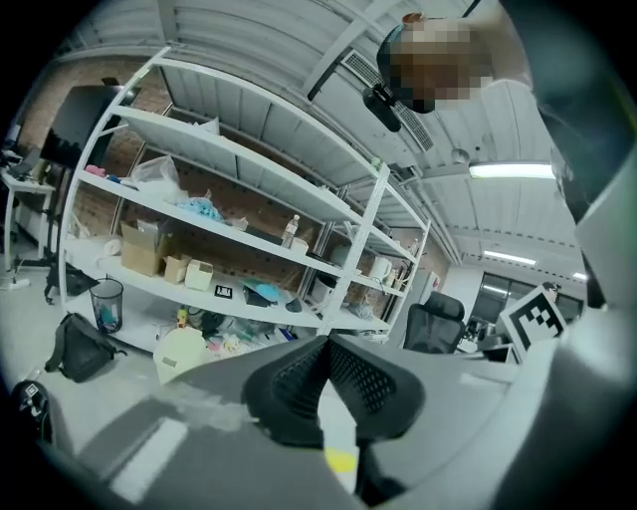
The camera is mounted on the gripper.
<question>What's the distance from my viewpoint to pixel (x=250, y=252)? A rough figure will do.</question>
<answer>around 1.3 metres</answer>
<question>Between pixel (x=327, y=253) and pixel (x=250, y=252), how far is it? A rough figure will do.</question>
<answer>around 0.8 metres</answer>
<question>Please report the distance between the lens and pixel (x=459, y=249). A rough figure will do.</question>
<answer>around 3.2 metres</answer>
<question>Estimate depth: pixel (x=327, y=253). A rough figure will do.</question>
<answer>around 1.6 metres</answer>
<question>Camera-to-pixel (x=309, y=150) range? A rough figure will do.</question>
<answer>around 1.1 metres</answer>
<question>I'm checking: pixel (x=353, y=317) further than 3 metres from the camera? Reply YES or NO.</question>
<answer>NO</answer>
